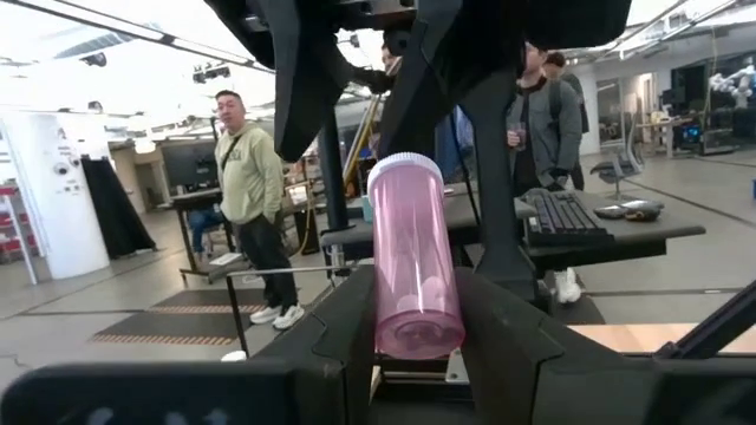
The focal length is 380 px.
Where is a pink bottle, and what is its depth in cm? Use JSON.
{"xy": [412, 272], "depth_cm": 9.8}
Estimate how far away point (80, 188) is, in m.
4.743
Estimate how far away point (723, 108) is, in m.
4.826
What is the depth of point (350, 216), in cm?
93.0
